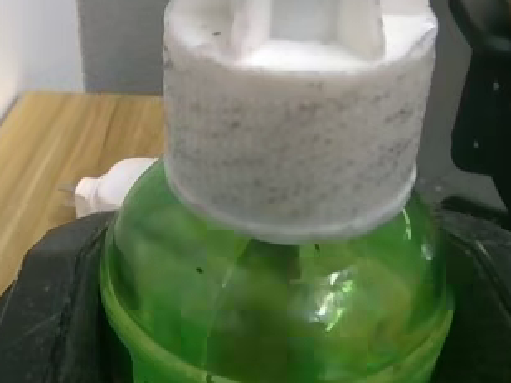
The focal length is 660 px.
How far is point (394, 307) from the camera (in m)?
0.067
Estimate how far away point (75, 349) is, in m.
0.065
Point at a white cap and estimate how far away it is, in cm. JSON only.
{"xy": [301, 35], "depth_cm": 5.6}
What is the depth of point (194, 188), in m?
0.061
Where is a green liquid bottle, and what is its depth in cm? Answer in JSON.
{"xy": [271, 363], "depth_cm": 6.3}
